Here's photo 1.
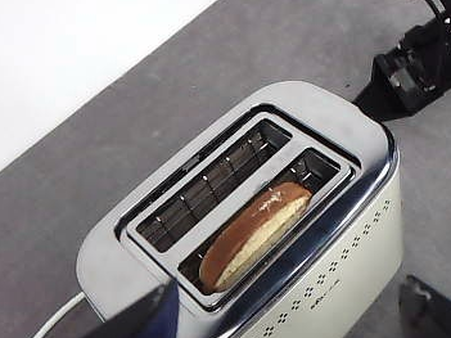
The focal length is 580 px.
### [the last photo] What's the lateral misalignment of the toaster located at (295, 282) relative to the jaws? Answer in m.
0.003m to the right or so.

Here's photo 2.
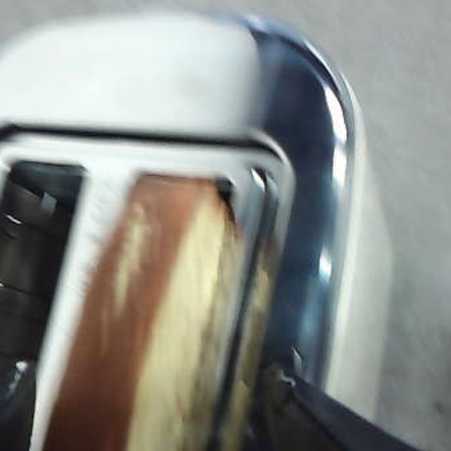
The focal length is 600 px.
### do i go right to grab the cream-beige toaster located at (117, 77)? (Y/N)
N.

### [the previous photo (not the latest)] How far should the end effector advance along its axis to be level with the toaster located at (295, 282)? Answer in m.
The toaster located at (295, 282): 0.237m.

